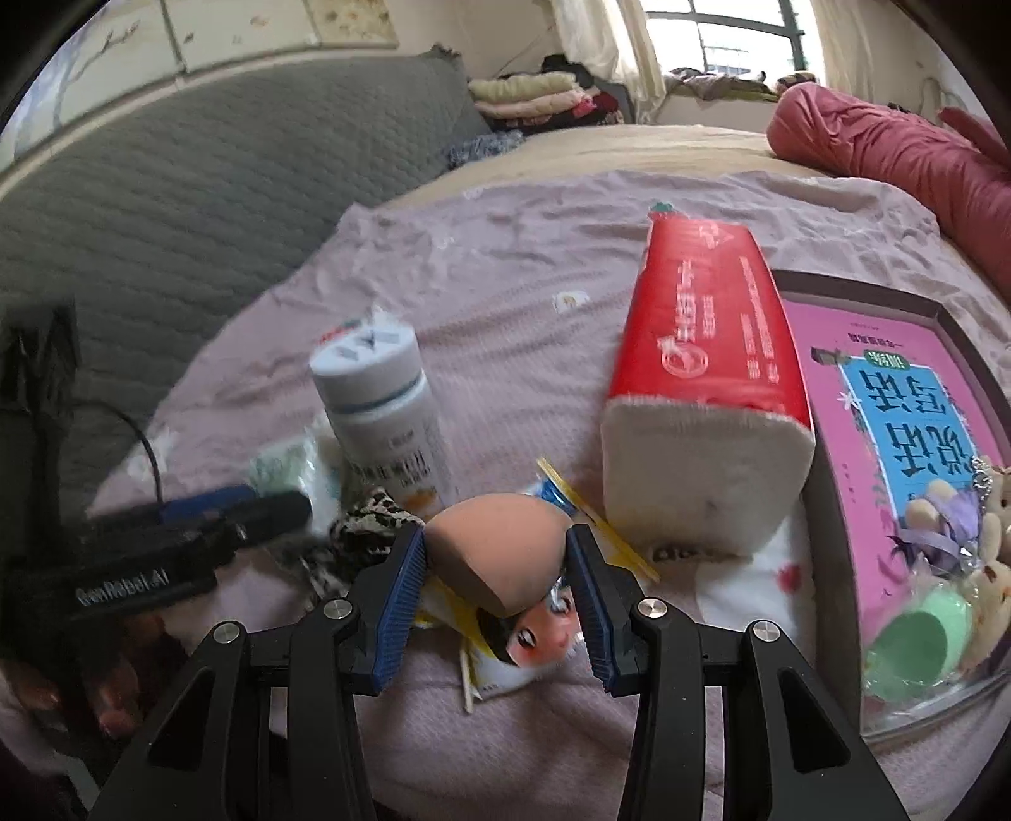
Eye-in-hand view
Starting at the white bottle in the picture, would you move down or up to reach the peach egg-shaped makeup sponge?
Down.
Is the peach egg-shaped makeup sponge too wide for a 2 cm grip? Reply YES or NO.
YES.
